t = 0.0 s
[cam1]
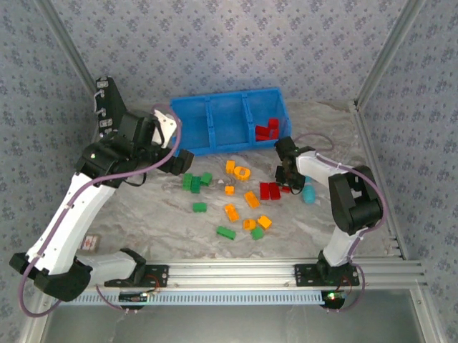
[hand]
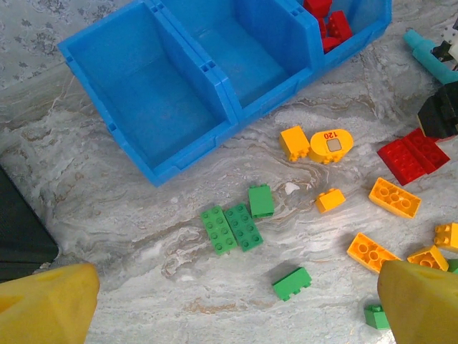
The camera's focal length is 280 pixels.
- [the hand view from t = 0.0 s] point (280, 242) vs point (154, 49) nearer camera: point (280, 242)
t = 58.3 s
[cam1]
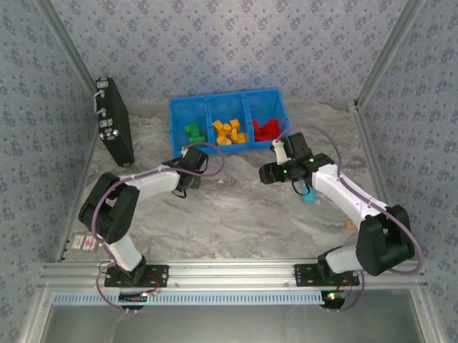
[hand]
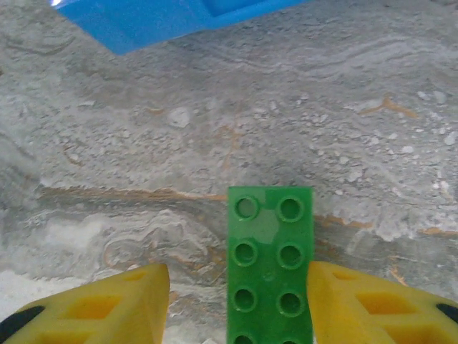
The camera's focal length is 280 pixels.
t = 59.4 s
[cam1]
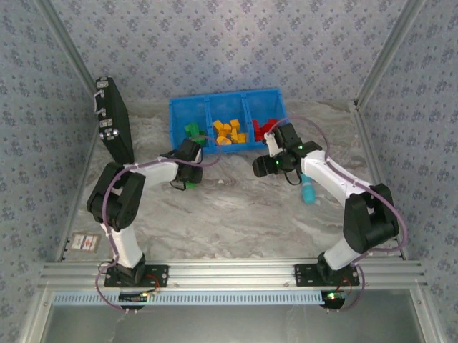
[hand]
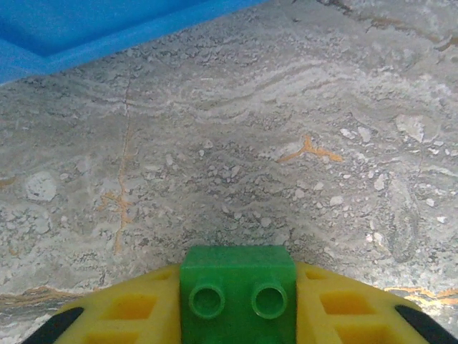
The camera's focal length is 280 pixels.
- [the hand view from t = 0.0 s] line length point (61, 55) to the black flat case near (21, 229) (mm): 355
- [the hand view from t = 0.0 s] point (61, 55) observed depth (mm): 540
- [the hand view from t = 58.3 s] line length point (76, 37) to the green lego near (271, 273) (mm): 157
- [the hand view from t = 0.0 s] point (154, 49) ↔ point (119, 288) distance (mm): 396
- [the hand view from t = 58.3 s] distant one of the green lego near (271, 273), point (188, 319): point (188, 319)
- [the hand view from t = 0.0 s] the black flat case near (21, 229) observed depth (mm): 362
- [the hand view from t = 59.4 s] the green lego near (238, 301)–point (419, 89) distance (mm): 89
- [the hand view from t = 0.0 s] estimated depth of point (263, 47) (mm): 506
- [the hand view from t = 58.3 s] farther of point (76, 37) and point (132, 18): point (76, 37)
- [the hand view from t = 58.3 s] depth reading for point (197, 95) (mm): 134
